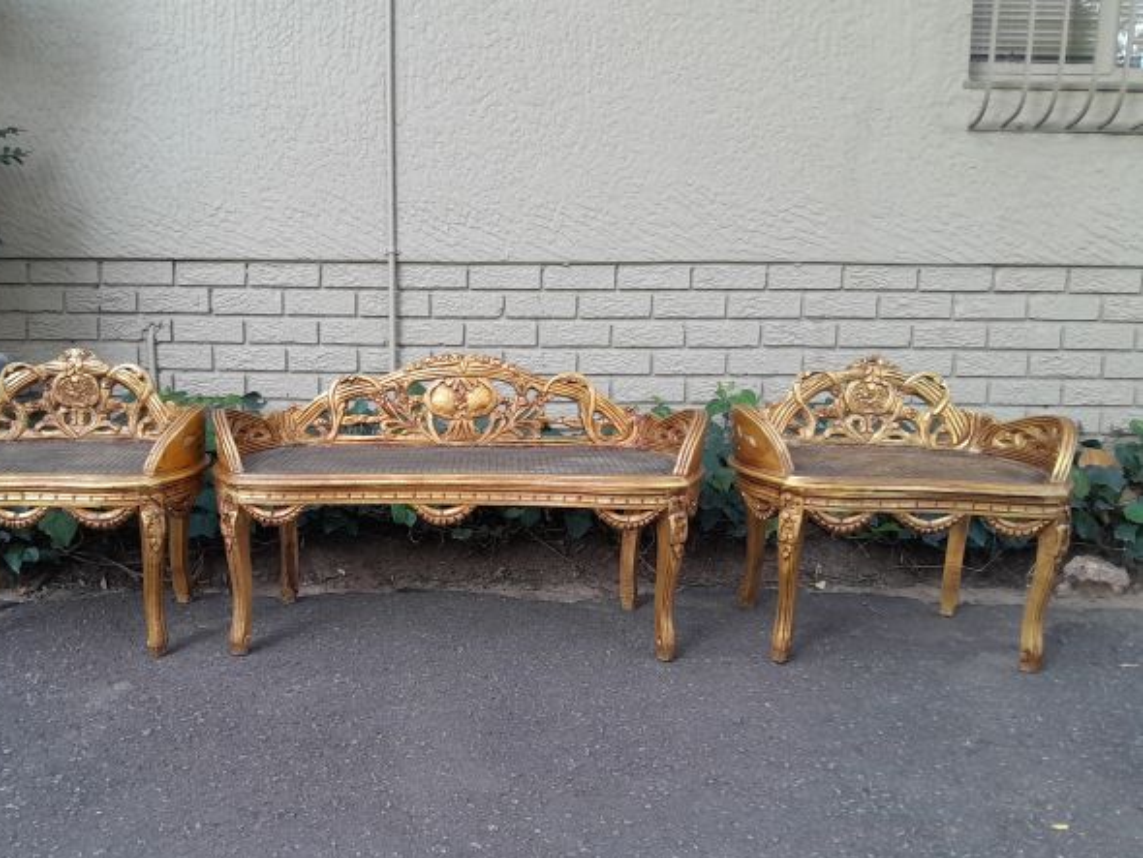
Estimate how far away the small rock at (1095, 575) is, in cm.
459.4
